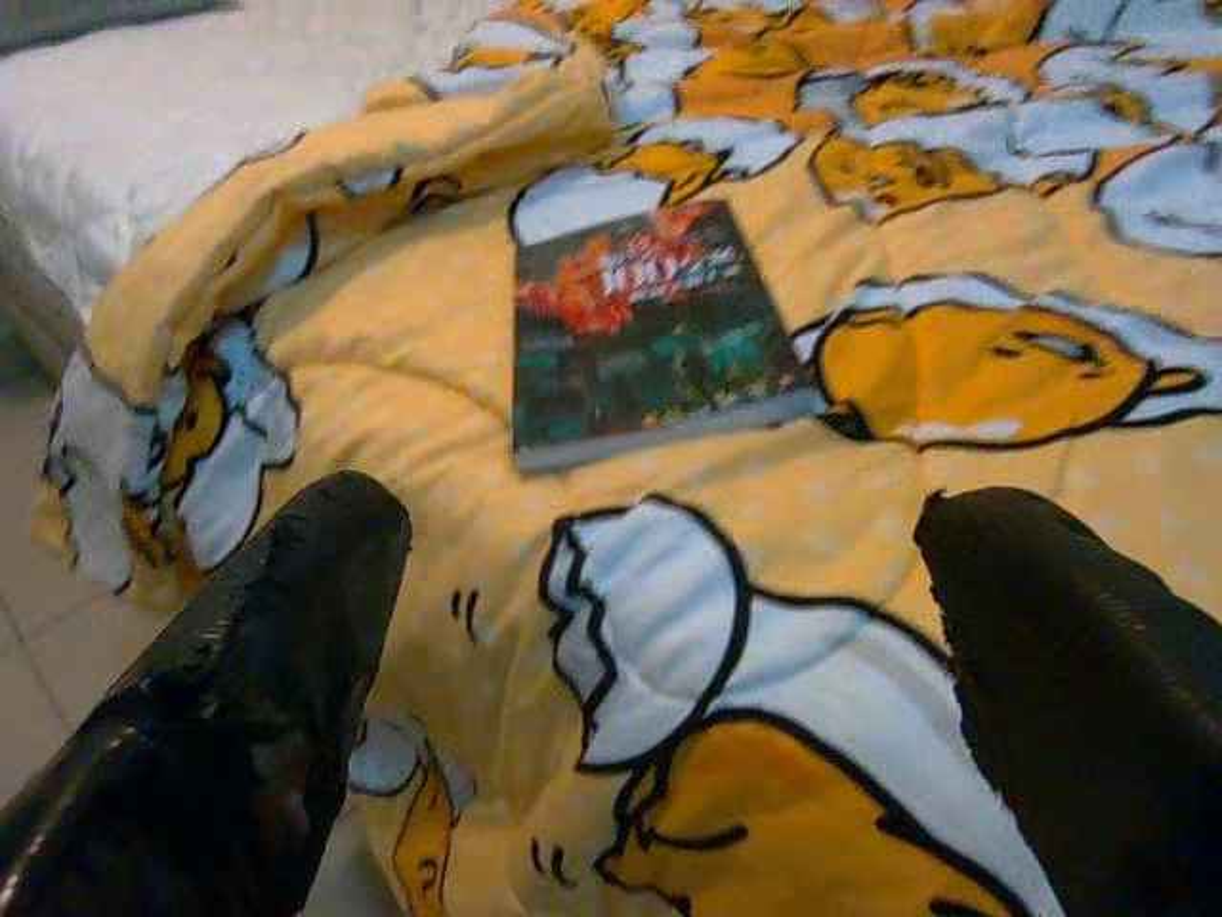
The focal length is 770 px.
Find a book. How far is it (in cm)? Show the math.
Position in the image: (638, 331)
Opposite edges: (517, 359), (775, 304)
Apparent size = sqrt((775 - 517)^2 + (359 - 304)^2) = 264 px
Physical size: about 13.4 cm
Distance from the camera = focal length * physical size / apparent size = 770 * 13.4 / 264 = 39.1 cm
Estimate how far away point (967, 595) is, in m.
0.092
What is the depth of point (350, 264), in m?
0.492
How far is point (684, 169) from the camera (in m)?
0.547
